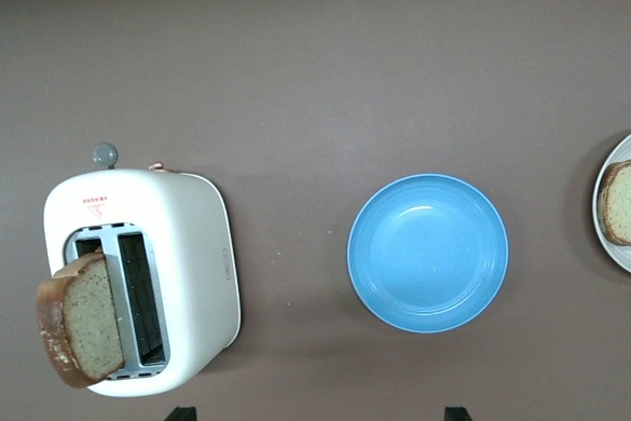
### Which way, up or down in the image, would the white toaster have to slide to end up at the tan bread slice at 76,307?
down

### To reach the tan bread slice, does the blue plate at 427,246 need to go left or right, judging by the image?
left

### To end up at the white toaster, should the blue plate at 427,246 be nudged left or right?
left

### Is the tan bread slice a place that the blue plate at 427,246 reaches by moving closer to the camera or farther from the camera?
closer

